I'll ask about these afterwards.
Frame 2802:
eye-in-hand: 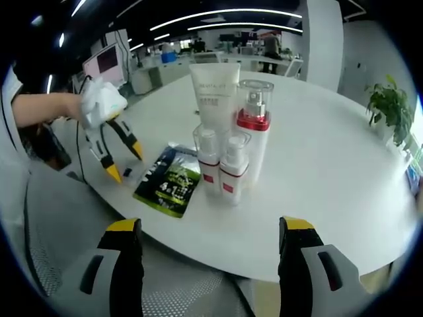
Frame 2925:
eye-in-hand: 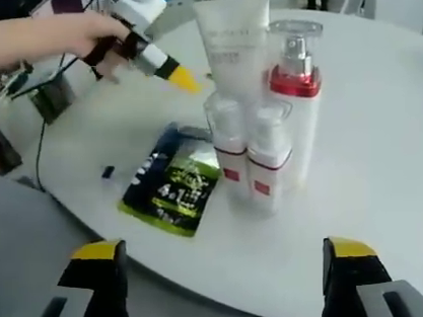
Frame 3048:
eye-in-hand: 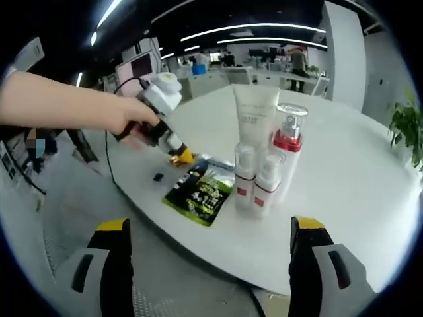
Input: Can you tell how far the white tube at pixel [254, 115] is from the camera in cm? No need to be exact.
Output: 17 cm
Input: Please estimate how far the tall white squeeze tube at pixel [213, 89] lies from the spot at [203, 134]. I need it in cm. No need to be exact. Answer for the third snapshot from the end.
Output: 5 cm
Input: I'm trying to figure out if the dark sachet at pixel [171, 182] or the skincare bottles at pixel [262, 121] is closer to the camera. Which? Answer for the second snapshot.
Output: The skincare bottles
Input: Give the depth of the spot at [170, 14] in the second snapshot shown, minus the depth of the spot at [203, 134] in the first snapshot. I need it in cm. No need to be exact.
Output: 222 cm
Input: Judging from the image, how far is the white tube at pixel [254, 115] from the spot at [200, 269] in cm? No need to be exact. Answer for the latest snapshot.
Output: 23 cm
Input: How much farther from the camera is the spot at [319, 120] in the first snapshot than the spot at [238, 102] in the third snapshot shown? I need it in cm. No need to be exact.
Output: 20 cm
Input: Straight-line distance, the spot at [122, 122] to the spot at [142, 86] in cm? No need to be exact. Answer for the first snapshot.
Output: 371 cm
